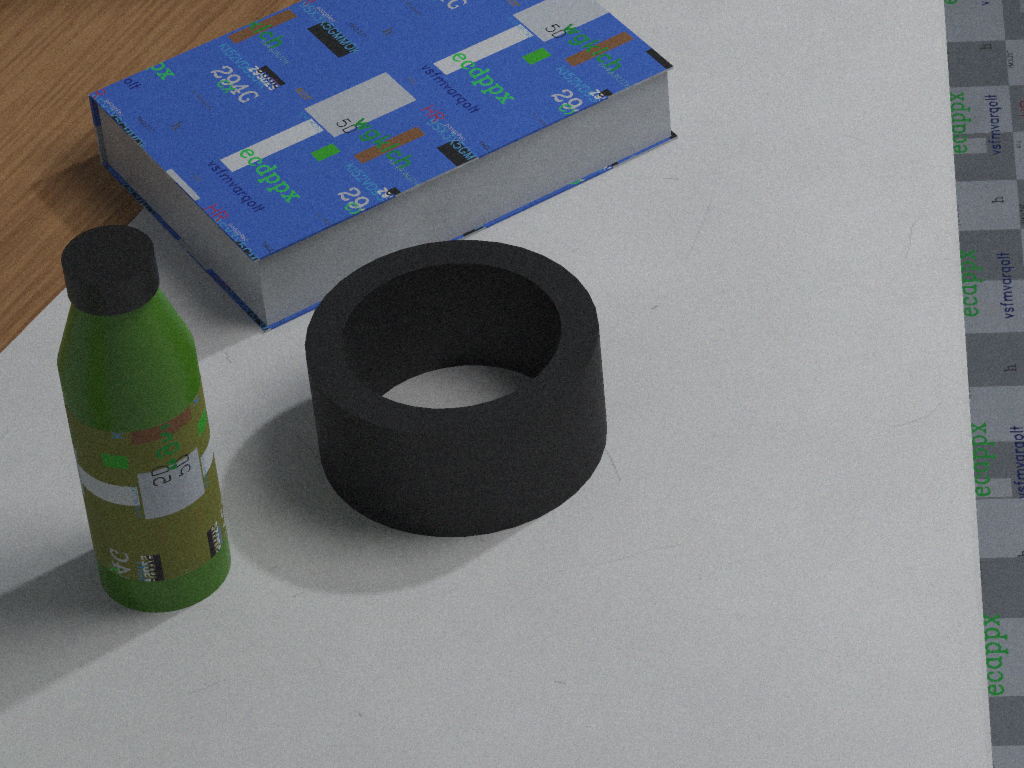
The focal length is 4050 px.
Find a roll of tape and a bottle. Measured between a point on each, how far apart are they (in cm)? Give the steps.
Roll of tape: pixel (467, 447), depth: about 136.1 cm
Bottle: pixel (139, 427), depth: about 131.6 cm
Gap in the image plane: about 10.6 cm
Depth gap = 136.1 - 131.6 = 4.5 cm
Distance = sqrt(gap in the image plane^2 + depth gap^2) = sqrt(10.6^2 + 4.5^2) = 11.5 cm
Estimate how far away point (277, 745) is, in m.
1.322
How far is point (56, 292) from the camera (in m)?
1.502
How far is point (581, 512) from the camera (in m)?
1.393
